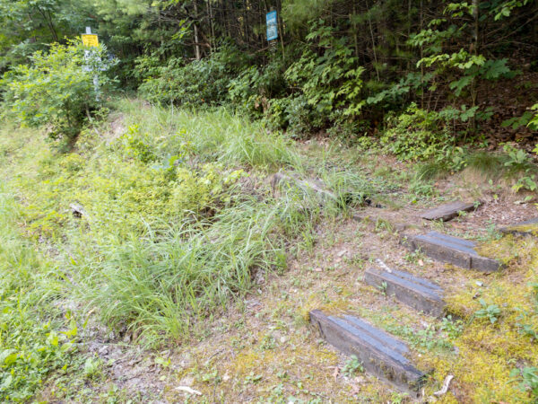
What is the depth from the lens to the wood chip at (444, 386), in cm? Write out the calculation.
Edges: (453, 375), (436, 396)
True size parallel to the image plane ≈ 12.9 cm
Size in pixels = √((453 - 436)² + (396 - 375)²) = 27 px
Focal length ≈ 330 px
Distance = focal length · true size / size in pixels = 330 · 12.9 / 27 = 157.7 cm
